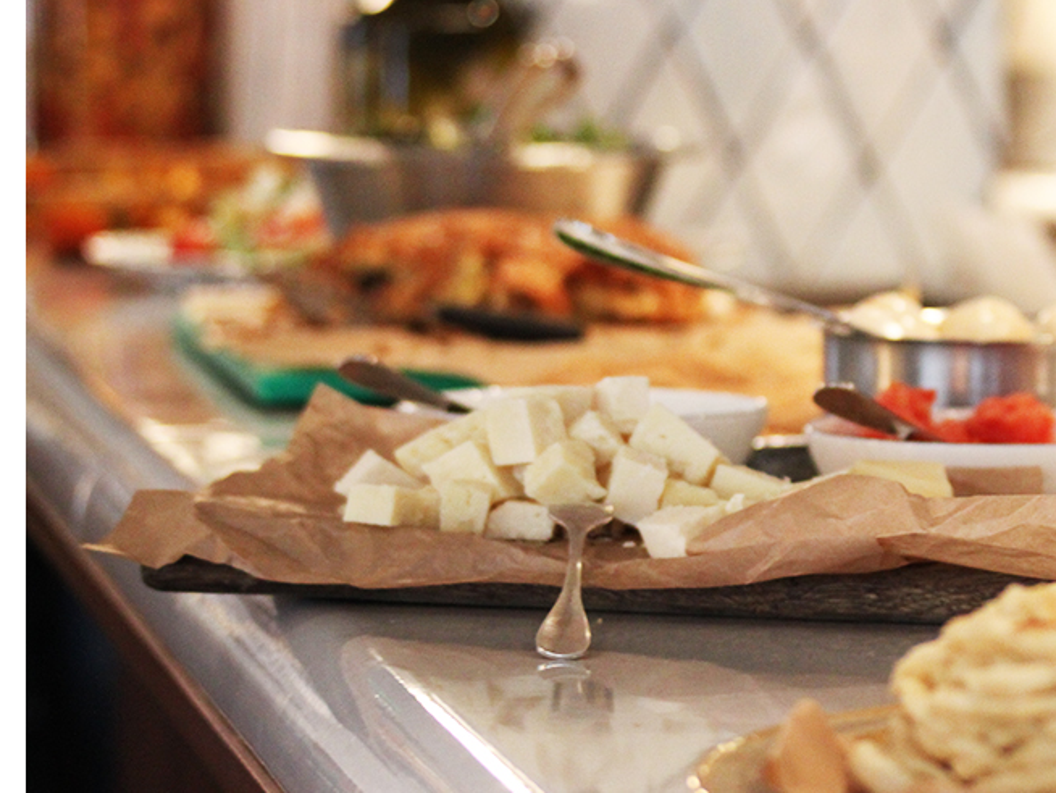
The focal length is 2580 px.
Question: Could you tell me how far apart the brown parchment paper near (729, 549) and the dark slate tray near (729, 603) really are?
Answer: 2.4 cm

